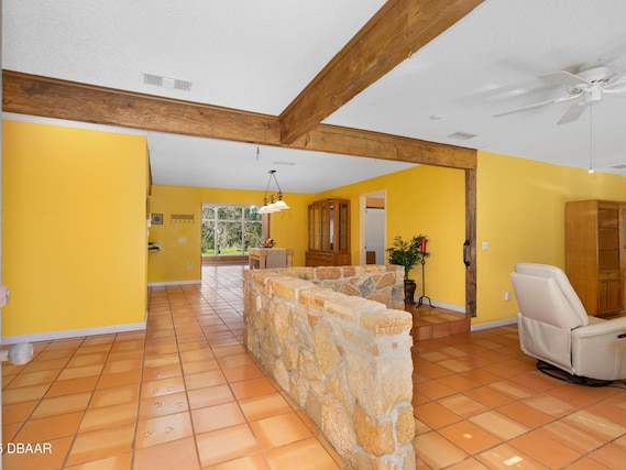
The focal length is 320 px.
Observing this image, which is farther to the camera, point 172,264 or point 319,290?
point 172,264

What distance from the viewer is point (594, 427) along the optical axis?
7.05 feet

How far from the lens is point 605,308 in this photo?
5043 mm

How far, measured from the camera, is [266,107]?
3.07 m

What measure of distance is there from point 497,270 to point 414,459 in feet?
12.5

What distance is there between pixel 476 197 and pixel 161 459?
175 inches

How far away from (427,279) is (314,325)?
12.0ft

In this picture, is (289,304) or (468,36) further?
(289,304)

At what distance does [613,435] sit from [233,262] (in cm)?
1171

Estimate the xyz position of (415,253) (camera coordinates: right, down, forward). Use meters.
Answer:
(1.63, 0.30, 5.16)

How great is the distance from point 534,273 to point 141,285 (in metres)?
4.38

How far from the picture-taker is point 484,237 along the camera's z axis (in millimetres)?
4546

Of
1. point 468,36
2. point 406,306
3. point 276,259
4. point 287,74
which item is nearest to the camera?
point 468,36

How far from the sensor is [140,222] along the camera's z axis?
4.16 meters

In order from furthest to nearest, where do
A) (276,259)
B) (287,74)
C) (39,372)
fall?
(276,259), (39,372), (287,74)

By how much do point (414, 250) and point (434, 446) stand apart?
11.5ft

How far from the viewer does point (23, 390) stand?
8.45 feet

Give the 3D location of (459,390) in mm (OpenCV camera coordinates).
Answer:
(1212, 1285, 2677)

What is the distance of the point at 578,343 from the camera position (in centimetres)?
263

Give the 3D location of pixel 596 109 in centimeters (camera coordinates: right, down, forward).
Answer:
(269, -119, 305)

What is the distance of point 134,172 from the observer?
4.10m

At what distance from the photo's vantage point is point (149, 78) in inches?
97.4

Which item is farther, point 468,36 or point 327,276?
point 327,276
